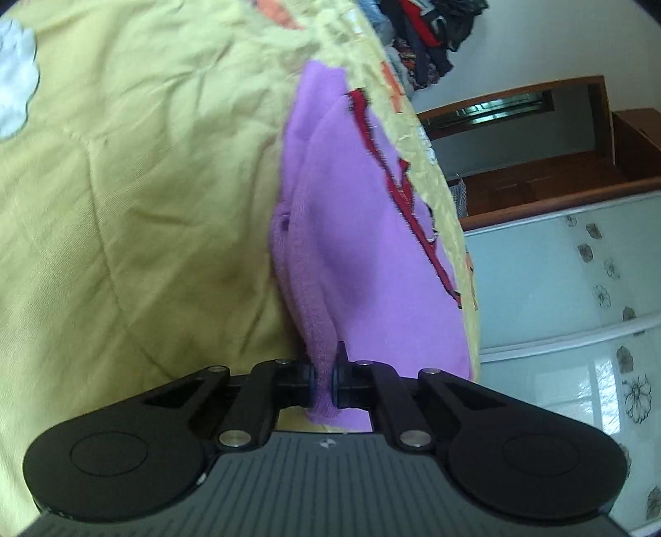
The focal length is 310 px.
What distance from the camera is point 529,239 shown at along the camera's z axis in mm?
1302

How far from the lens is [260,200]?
15.1 centimetres

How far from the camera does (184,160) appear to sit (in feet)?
0.372

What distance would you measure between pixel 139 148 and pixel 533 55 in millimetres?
2626

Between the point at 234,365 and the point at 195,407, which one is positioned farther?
the point at 234,365

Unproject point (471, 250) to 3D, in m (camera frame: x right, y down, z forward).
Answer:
(0.759, -0.139, 1.481)

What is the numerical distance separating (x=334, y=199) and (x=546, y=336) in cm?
116.6

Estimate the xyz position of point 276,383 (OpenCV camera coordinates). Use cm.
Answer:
(-1.6, 3.3, 9.1)

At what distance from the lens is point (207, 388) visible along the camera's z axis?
0.256 feet

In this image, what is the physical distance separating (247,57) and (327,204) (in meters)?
0.110

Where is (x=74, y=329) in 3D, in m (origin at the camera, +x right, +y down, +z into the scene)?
(-0.076, 0.016, 0.069)

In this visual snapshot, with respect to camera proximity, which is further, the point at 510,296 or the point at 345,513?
the point at 510,296

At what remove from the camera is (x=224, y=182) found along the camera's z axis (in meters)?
0.132

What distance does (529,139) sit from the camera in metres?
3.122

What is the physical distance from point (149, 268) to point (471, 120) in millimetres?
4472

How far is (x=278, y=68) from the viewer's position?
7.03 inches

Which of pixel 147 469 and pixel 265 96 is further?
pixel 265 96

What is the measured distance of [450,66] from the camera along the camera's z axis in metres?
1.651

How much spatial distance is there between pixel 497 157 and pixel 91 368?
4544 millimetres

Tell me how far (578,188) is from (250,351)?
105.21 inches

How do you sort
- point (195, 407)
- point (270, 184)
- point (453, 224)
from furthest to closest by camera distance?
point (453, 224) → point (270, 184) → point (195, 407)

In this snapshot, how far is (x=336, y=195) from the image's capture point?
19.7 centimetres

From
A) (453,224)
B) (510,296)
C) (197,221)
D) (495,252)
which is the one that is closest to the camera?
(197,221)
